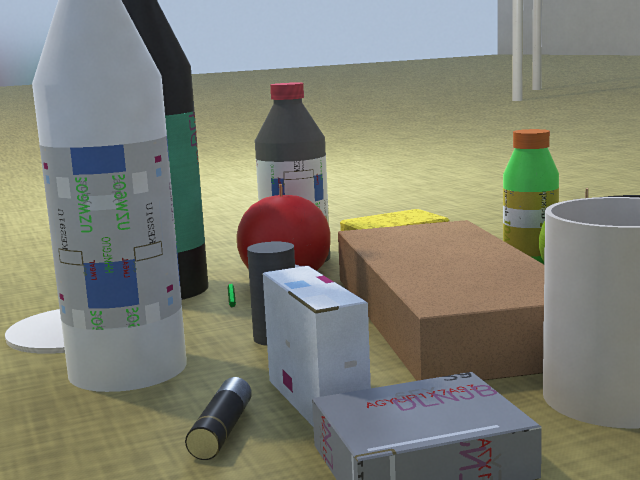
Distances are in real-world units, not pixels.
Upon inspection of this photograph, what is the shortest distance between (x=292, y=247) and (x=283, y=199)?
0.139 metres

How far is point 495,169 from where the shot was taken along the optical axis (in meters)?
1.271

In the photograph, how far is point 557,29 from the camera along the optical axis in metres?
5.311

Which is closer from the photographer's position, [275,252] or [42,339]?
[275,252]

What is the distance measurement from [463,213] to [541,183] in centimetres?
26.7

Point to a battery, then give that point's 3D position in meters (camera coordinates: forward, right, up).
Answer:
[218, 419], at (0.447, -0.052, -0.092)

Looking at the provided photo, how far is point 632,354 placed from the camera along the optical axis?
443mm

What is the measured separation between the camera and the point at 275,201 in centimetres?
72.3

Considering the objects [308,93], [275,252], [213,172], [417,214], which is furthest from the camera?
[308,93]

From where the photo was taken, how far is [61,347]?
60.2 centimetres

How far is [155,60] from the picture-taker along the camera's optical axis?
667 millimetres

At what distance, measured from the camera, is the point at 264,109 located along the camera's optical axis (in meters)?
2.472

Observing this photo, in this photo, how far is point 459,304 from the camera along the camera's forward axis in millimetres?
526

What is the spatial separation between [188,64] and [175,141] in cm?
6.4

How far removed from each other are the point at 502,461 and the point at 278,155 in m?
0.429

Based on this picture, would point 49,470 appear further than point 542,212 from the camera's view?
No

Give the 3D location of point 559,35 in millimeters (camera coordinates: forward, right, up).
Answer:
(5301, 1459, 1246)

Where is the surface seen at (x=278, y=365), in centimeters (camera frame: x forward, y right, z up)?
(51.3, -2.4, -7.4)

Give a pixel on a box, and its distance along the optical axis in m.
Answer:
(449,298), 0.538 m
